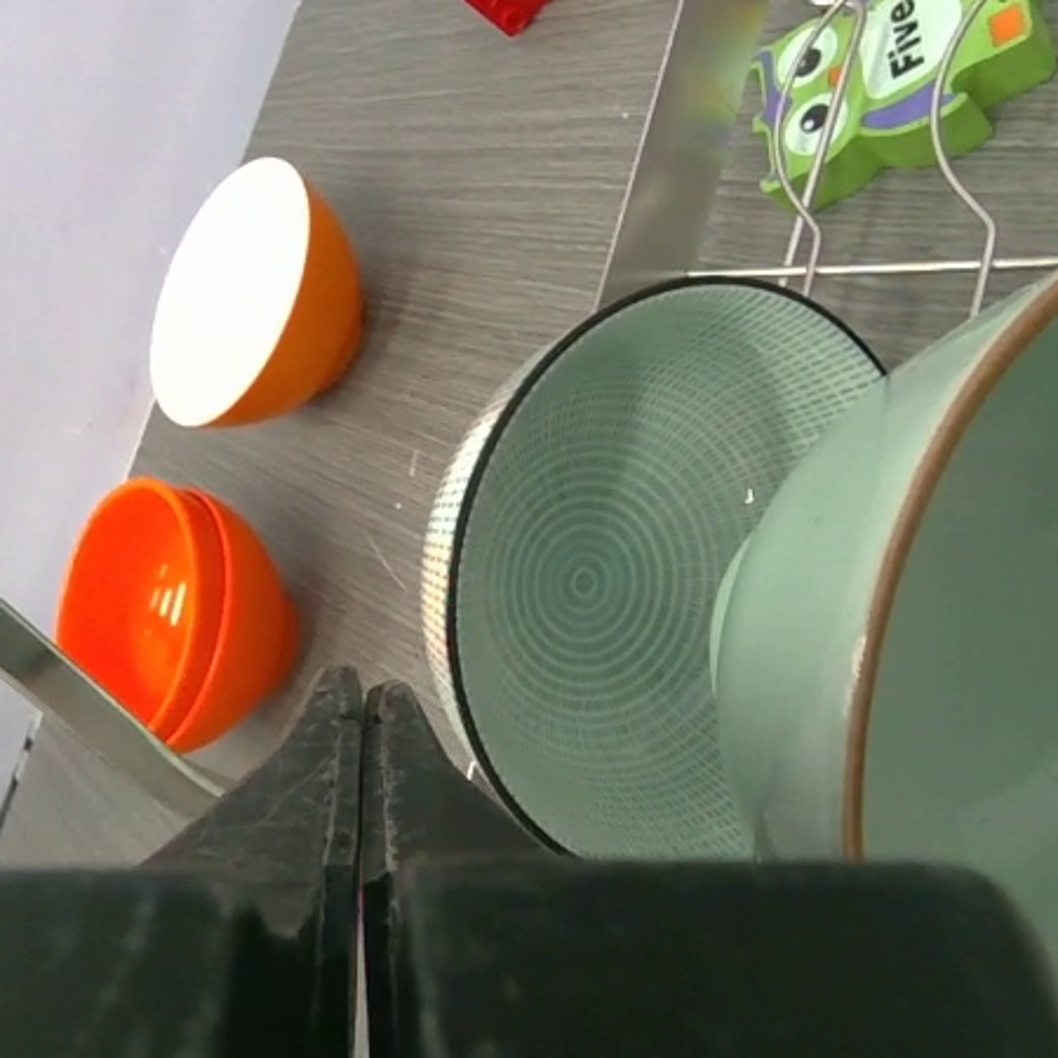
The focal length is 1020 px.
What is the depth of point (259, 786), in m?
0.098
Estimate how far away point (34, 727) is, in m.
0.665
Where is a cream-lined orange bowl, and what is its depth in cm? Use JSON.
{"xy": [255, 335], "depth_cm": 41.3}
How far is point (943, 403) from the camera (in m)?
0.107
